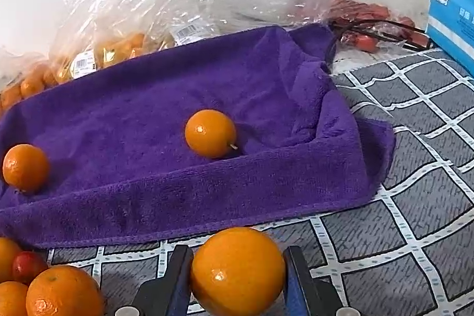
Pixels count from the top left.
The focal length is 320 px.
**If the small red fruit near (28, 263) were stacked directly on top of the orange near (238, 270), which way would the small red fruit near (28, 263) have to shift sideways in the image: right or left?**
right

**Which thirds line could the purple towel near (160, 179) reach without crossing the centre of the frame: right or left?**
left

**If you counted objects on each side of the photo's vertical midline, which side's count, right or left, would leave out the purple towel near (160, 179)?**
right

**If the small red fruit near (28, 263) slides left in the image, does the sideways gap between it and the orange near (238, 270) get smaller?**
no

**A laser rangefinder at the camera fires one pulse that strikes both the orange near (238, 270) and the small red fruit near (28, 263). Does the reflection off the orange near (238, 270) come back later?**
no

